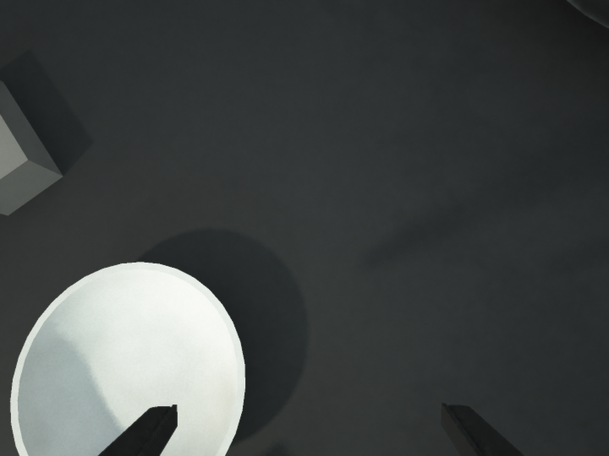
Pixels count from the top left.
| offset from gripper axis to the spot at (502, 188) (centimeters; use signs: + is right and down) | [9.5, -6.6] |
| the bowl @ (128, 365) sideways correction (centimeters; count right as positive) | -8.3 |
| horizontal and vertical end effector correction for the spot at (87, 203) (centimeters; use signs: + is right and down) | [-11.8, -6.0] |
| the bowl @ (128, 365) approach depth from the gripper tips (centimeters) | 6.1 |
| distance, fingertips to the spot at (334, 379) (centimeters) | 6.3 |
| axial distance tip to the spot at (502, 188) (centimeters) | 7.7 |
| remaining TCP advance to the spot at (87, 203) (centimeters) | 8.9 |
